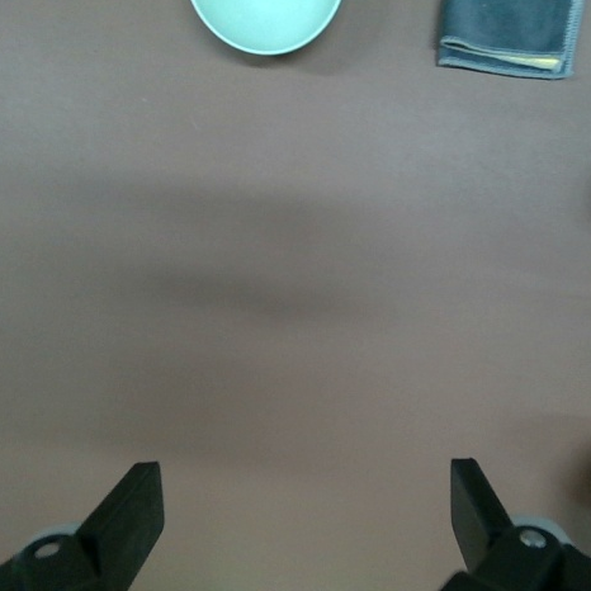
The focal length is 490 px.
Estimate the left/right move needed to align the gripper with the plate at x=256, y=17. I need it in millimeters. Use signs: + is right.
-63
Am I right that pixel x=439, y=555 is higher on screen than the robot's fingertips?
no
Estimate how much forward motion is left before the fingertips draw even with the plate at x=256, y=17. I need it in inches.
12.6
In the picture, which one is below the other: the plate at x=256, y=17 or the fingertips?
the fingertips
